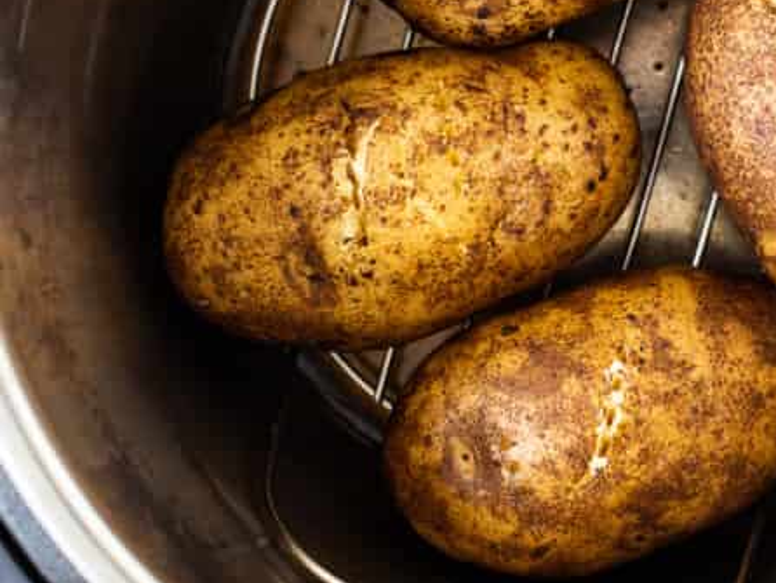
Edge to edge, how wide is the baked potato at (399, 190) (cm)? Digits only.
6.8
Give the true size of the baked potato at (399, 190) along its longest axis. [cm] Digits only.
11.8
